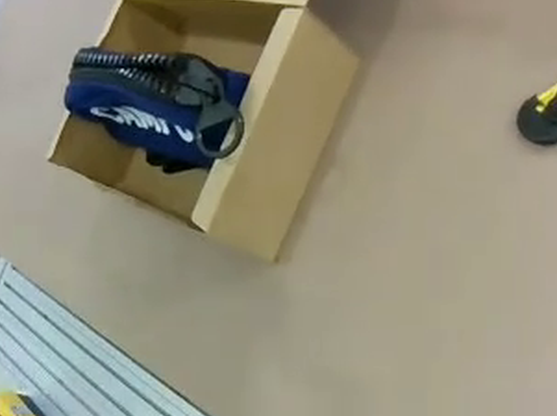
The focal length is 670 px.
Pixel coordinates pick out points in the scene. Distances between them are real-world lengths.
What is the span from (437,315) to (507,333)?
0.052 metres

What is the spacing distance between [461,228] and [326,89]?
155 millimetres

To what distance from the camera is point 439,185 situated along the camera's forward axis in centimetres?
47.0

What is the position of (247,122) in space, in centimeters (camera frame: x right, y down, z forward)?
(-2.2, -6.1, 47.6)

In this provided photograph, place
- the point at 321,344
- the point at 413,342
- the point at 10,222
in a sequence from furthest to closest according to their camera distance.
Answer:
1. the point at 10,222
2. the point at 321,344
3. the point at 413,342

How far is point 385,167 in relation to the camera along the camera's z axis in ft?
1.645

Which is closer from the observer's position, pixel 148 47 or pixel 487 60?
pixel 487 60

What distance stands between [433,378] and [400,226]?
0.366ft

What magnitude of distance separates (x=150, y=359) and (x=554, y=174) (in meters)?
0.374

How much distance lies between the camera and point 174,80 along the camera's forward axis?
0.471 meters

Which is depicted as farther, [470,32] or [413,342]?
[470,32]

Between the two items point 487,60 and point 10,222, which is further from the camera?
point 10,222

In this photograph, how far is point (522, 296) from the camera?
41.0cm

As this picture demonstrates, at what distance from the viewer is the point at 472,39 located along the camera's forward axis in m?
0.488

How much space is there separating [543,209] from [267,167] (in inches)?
7.85

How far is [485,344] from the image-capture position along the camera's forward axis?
415mm

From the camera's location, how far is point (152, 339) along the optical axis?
588 millimetres

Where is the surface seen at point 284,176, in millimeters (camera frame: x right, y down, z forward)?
(5, -24, 514)

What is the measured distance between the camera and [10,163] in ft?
2.719

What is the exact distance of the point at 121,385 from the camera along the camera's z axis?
77.7 cm

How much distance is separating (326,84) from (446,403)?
10.07 inches

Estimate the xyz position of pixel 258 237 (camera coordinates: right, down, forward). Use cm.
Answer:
(-1.5, 2.2, 51.2)

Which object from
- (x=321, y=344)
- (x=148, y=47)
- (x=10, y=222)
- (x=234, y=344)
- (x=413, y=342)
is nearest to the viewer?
(x=413, y=342)
